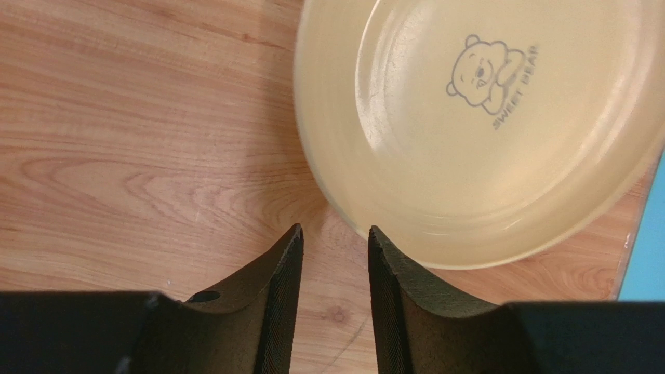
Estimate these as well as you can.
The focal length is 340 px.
### What's the camera depth reading for the point at (x=165, y=267)?
a. 72.7 centimetres
b. 35.6 centimetres
c. 17.4 centimetres
c.

### What distance separates the point at (x=319, y=313) from the camera?
a. 19.6 centimetres
b. 12.8 centimetres
a.

### How far would I have to move to get from the point at (x=510, y=355) to the point at (x=319, y=313) in a straight line?
a. 17.5 centimetres
b. 25.4 centimetres
a.

### Judge whether the point at (x=558, y=26) lies more than 10 centimetres away from the camera.
a. Yes
b. No
a.

### Estimate the depth separation of the point at (x=20, y=265) relative to the point at (x=389, y=312).
a. 2.0 centimetres
b. 8.0 centimetres
c. 5.1 centimetres
d. 3.2 centimetres
b.

